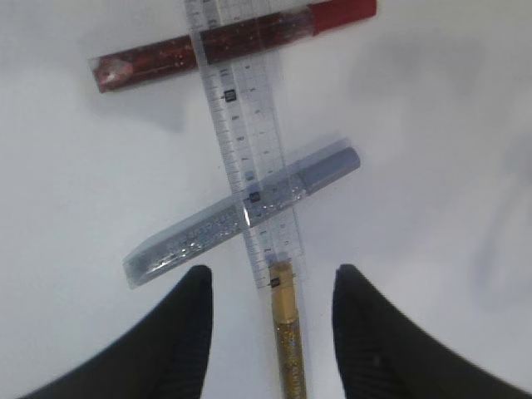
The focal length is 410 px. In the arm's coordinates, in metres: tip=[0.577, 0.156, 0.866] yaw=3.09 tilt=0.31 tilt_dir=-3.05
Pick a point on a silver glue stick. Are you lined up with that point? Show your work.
Silver glue stick: at (241, 216)
Going straight down, the gripper lands at: (214, 191)
Gap right in the picture ≈ 0.012 m
Gap up in the picture ≈ -0.011 m
Picture right, in the arm's axes = (cos(yaw), sin(yaw)) = (cos(3.09), sin(3.09)) = (-0.999, 0.052)
Picture up, in the arm's axes = (-sin(yaw), cos(yaw)) = (-0.052, -0.999)
Move = gap right · picture right + gap up · picture up = 0.012 · (-0.999, 0.052) + (-0.011) · (-0.052, -0.999) = (-0.011, 0.012) m
Goal = tip + move = (0.577, 0.156) + (-0.011, 0.012) = (0.566, 0.168) m
Length of the move = √((-0.011)² + 0.012²) = 0.016 m
Lined up (within 0.02 m)? 0.016 < 0.02, so yes
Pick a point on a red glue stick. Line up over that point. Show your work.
Red glue stick: at (233, 46)
Going straight down, the gripper lands at: (214, 191)
Gap right in the picture ≈ 0.008 m
Gap up in the picture ≈ 0.070 m
Picture right, in the arm's axes = (cos(yaw), sin(yaw)) = (cos(3.09), sin(3.09)) = (-0.999, 0.052)
Picture up, in the arm's axes = (-sin(yaw), cos(yaw)) = (-0.052, -0.999)
Move = gap right · picture right + gap up · picture up = 0.008 · (-0.999, 0.052) + 0.070 · (-0.052, -0.999) = (-0.012, -0.070) m
Goal = tip + move = (0.577, 0.156) + (-0.012, -0.070) = (0.565, 0.086) m
Length of the move = √((-0.012)² + (-0.070)²) = 0.071 m
Lined up to begin with (within 0.02 m)? 0.071 ≥ 0.02, so no
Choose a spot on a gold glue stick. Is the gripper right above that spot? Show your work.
Gold glue stick: at (287, 333)
Going straight down, the gripper lands at: (214, 191)
Gap right in the picture ≈ 0.036 m
Gap up in the picture ≈ -0.085 m
Picture right, in the arm's axes = (cos(yaw), sin(yaw)) = (cos(3.09), sin(3.09)) = (-0.999, 0.052)
Picture up, in the arm's axes = (-sin(yaw), cos(yaw)) = (-0.052, -0.999)
Move = gap right · picture right + gap up · picture up = 0.036 · (-0.999, 0.052) + (-0.085) · (-0.052, -0.999) = (-0.032, 0.087) m
Goal = tip + move = (0.577, 0.156) + (-0.032, 0.087) = (0.545, 0.243) m
Length of the move = √((-0.032)² + 0.087²) = 0.093 m
Lined up (within 0.02 m)? 0.093 ≥ 0.02, so no
